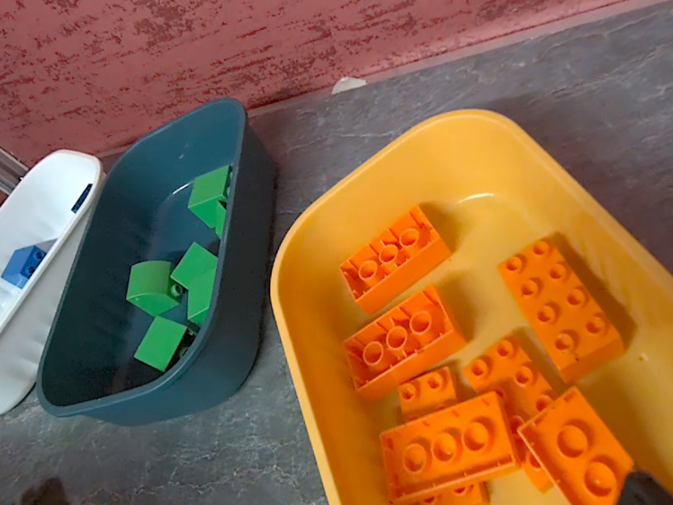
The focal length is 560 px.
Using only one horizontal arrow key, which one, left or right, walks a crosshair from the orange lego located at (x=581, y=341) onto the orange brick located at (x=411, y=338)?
Left.

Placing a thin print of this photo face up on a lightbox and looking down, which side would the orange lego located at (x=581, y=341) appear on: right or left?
Right.

